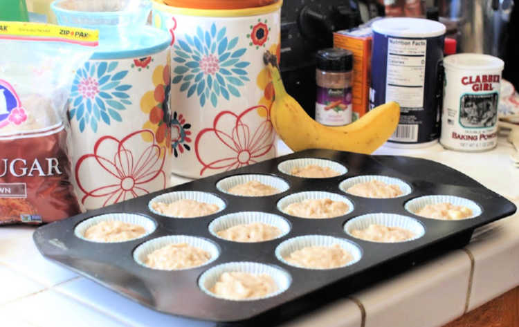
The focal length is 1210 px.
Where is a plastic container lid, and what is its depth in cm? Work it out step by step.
Location: (132, 43)
Edges: (92, 54), (170, 36)
Size in the image = √((170 − 92)² + (54 − 36)²) = 80 px
Real size ≈ 7.4 cm
Depth = focal length × real size ÷ size in the image = 1210 × 7.4 ÷ 80 = 111.9 cm
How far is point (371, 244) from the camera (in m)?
0.989
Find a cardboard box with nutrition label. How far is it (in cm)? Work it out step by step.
Location: (359, 65)
Edges: (354, 28), (362, 115)
Size in the image = √((362 − 354)² + (115 − 28)²) = 87 px
Real size ≈ 9.5 cm
Depth = focal length × real size ÷ size in the image = 1210 × 9.5 ÷ 87 = 132.1 cm
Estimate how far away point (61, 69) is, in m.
1.055
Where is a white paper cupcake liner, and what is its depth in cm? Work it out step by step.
Location: (247, 268)
Edges: (198, 278), (291, 277)
Size in the image = √((291 − 198)² + (278 − 277)²) = 93 px
Real size ≈ 7.3 cm
Depth = focal length × real size ÷ size in the image = 1210 × 7.3 ÷ 93 = 95.0 cm
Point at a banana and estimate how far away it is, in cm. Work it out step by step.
Location: (323, 134)
Edges: (270, 110), (388, 137)
Size in the image = √((388 − 270)² + (137 − 110)²) = 121 px
Real size ≈ 12.0 cm
Depth = focal length × real size ÷ size in the image = 1210 × 12.0 ÷ 121 = 120.0 cm
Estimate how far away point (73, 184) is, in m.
1.086
